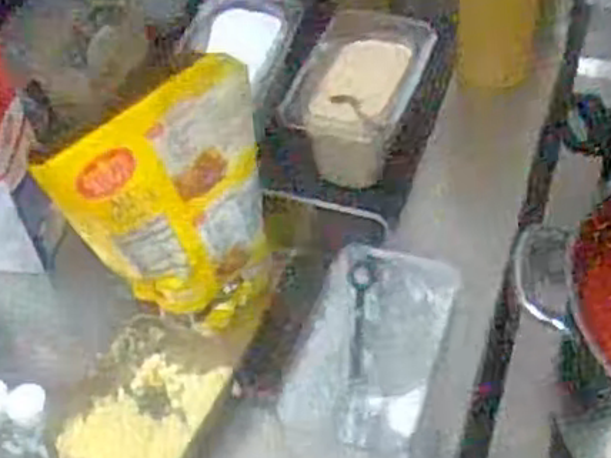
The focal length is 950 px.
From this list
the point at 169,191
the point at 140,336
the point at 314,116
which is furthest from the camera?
the point at 314,116

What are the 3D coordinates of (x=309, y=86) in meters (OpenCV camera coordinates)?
(0.003, -0.127, 0.836)

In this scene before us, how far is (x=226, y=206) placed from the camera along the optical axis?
69.8 centimetres

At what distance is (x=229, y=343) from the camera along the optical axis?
0.761 metres

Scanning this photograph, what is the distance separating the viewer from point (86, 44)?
0.970 meters

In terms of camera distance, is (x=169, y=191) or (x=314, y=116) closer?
(x=169, y=191)

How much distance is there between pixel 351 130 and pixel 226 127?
172 mm

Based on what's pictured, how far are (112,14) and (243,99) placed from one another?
14.42 inches

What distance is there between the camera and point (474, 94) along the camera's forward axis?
91.9 centimetres

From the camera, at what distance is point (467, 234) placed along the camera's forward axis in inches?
37.47

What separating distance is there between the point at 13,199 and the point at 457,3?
0.439 metres

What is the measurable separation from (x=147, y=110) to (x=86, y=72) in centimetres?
35.4

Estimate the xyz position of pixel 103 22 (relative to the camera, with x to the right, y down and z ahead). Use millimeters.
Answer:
(-208, -214, 978)

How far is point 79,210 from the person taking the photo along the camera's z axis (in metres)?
0.627

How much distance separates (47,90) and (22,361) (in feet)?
0.898

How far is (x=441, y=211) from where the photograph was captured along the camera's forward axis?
3.077 feet

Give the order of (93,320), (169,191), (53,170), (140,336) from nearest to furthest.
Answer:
(53,170), (169,191), (140,336), (93,320)

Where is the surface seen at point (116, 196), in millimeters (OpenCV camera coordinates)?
(-126, -22, 638)

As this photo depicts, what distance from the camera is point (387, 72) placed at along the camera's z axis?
2.766ft

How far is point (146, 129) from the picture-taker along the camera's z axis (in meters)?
0.636

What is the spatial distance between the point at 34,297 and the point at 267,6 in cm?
34.6

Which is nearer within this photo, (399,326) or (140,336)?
(399,326)

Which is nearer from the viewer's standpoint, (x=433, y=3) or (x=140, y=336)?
(x=140, y=336)
